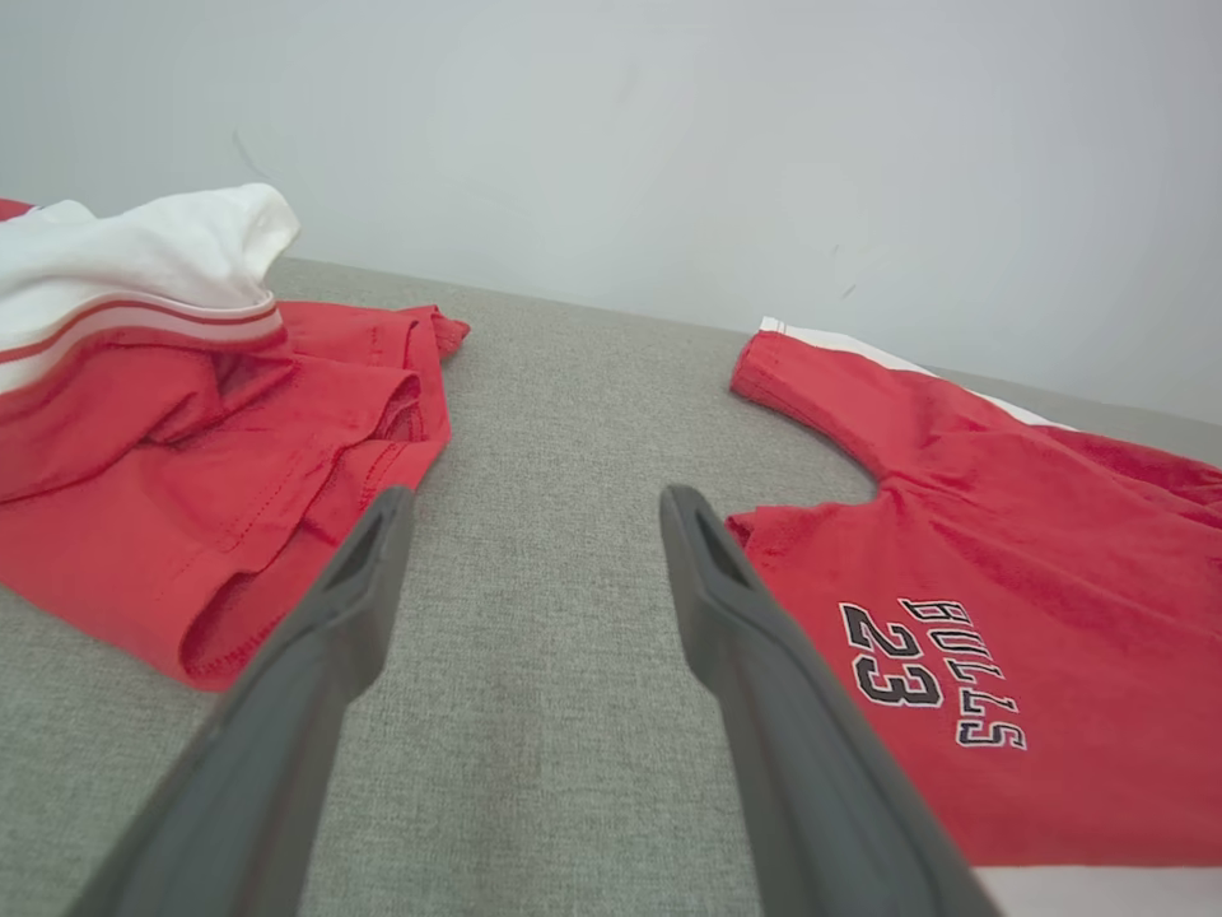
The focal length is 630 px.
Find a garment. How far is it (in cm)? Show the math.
Position in the image: (57, 390)
Edges: (12, 589), (137, 209)
Span in pixels = √((137 - 12)² + (589 - 209)²) = 400 px
True span ≈ 12.0 cm
Depth = focal length × true span / span in pixels = 630 × 12.0 / 400 = 18.9 cm
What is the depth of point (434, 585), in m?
0.21
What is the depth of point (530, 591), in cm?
21.0
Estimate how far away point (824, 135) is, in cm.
51.2
